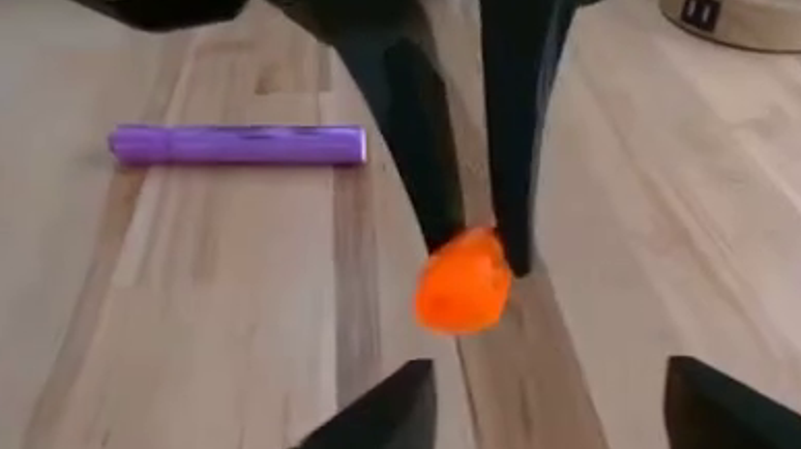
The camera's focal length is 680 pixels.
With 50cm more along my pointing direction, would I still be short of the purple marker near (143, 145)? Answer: Nope.
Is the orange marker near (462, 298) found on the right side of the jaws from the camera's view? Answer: Nope.
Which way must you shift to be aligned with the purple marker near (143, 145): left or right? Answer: Looks like left.
